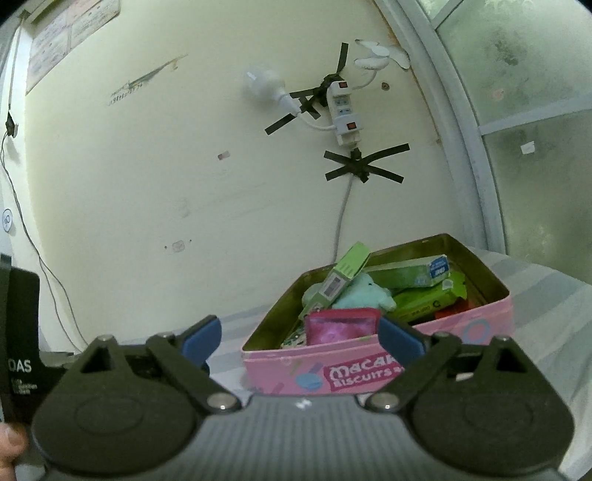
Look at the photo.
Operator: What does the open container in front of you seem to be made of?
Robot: Metal, probably tin
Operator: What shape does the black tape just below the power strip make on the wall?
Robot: The strips of tape cross each other in a rough X shape.
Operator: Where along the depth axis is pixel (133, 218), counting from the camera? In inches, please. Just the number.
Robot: 24.8
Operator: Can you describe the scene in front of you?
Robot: An open pink biscuit container filled with small boxes and other items sits on a striped surface. Behind it is a pale, marked wall with a power strip and a light bulb held up by black tape, and there is a frosted window on the right. My dark gripper with blue pads is in the foreground.
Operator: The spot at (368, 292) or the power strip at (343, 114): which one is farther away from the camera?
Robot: power strip
